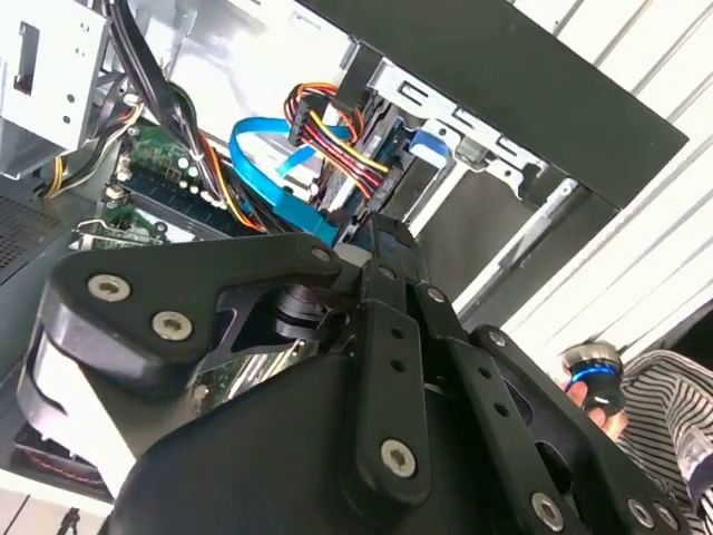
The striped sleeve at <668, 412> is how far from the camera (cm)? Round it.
67 cm
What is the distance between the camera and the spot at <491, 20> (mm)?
151 mm
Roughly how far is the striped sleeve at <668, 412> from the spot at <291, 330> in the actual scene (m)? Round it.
0.77 m
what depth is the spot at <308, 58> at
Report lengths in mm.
322 mm
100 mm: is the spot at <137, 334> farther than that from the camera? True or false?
false
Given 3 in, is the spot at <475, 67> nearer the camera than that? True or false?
false
